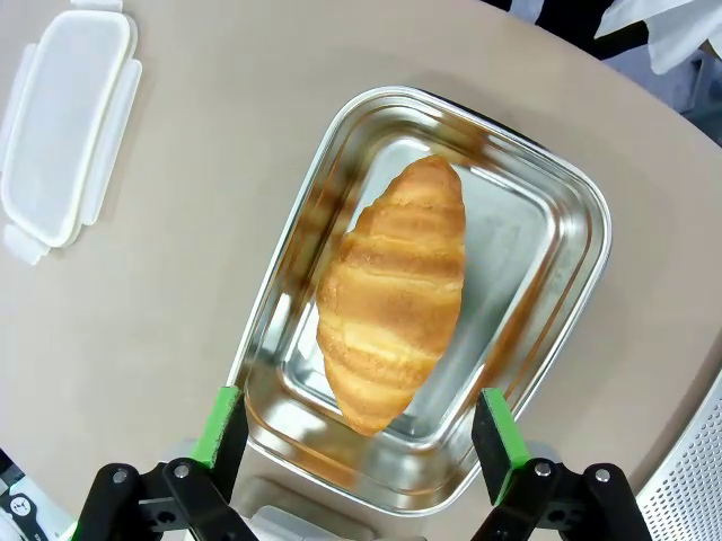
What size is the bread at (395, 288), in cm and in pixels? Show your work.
Physical span ≈ 12.7 cm
Edge pixels: (337, 402), (455, 174)
Span in pixels = sqrt((455 - 337)^2 + (402 - 174)^2) = 257 px
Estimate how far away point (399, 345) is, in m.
0.178
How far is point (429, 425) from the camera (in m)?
0.230
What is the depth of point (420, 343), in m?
0.179
